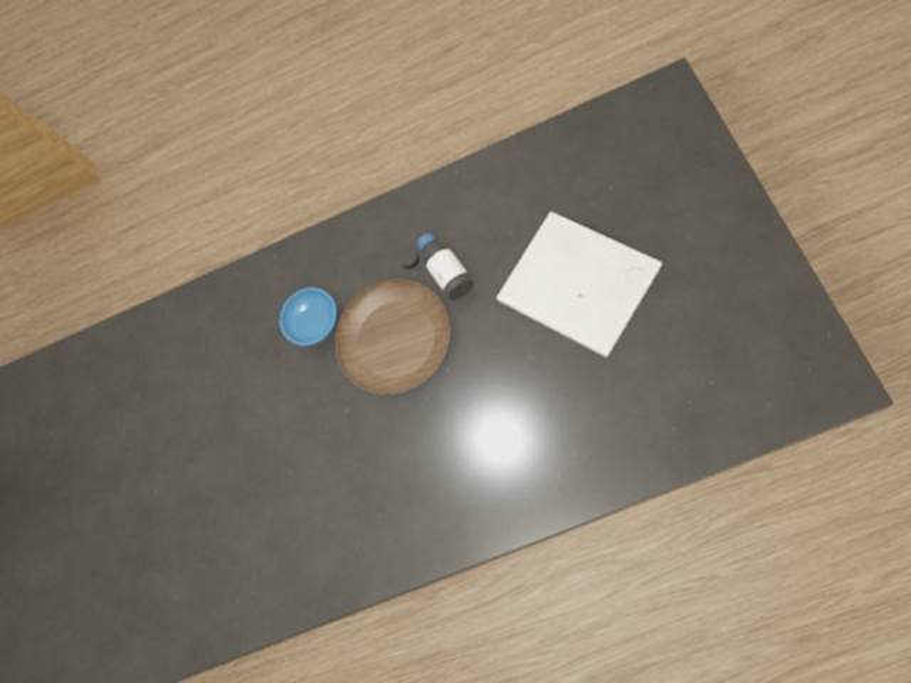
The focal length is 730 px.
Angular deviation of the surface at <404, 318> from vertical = 90°
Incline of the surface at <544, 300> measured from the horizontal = 0°
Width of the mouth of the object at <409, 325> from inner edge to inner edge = 17.7 cm
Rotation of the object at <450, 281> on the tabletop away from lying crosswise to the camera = 57°
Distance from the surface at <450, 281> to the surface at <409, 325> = 9.8 cm
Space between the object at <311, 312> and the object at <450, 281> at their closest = 15.2 cm
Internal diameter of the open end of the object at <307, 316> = 8.6 cm
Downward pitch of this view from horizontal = 68°
